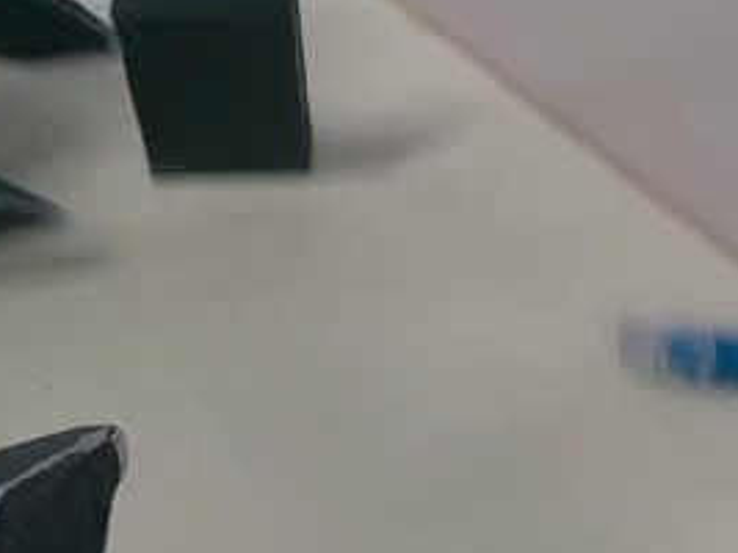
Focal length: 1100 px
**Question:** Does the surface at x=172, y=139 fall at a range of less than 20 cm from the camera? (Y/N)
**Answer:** N

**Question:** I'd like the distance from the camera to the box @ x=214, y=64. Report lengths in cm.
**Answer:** approximately 26.8 cm

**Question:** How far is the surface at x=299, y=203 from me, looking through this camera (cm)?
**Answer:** approximately 28.8 cm

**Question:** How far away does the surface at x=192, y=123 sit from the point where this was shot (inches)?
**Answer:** approximately 11.0 in

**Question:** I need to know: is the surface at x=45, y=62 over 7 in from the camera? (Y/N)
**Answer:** Y

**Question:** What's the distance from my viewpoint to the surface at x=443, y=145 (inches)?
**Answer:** approximately 12.0 in

